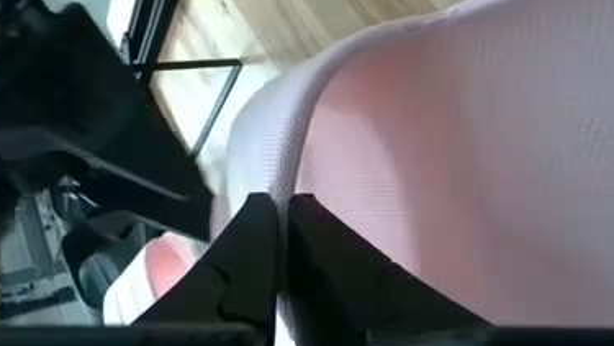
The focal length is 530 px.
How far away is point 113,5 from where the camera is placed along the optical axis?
31.55 inches

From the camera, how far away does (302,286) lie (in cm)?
8.5

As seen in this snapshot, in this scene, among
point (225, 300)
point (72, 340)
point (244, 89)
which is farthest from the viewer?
point (244, 89)

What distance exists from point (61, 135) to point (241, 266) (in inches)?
5.11

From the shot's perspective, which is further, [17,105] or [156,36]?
[156,36]

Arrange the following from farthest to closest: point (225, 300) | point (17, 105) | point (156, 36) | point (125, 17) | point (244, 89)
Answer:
point (125, 17)
point (156, 36)
point (244, 89)
point (17, 105)
point (225, 300)

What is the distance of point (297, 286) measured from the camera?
0.089m

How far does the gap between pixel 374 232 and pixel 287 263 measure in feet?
0.199

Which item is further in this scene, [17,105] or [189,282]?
[17,105]

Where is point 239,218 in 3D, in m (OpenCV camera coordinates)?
(-0.012, 0.008, 0.092)

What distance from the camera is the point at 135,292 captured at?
0.380 metres

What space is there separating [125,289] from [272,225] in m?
0.335

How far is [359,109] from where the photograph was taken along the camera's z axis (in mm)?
143

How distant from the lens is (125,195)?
0.211m

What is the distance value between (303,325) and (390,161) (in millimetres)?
72

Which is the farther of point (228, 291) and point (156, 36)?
point (156, 36)

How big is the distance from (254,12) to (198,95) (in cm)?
16.3

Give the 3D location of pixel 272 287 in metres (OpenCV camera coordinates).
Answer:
(-0.005, 0.015, 0.070)

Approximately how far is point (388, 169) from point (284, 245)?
0.064 m

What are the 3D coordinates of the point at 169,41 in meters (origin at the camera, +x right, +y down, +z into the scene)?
(-0.190, -0.180, 0.705)

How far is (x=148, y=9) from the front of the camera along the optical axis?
702 mm

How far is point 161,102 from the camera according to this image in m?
0.758

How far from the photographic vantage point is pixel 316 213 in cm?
9.5
